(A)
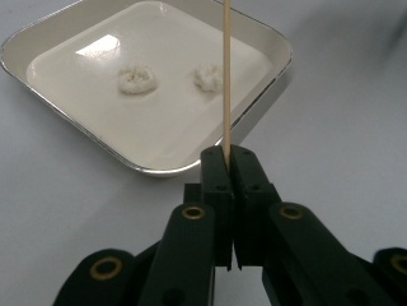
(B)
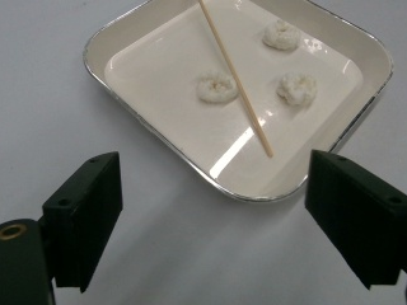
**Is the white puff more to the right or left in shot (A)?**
left

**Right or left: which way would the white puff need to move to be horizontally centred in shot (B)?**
left

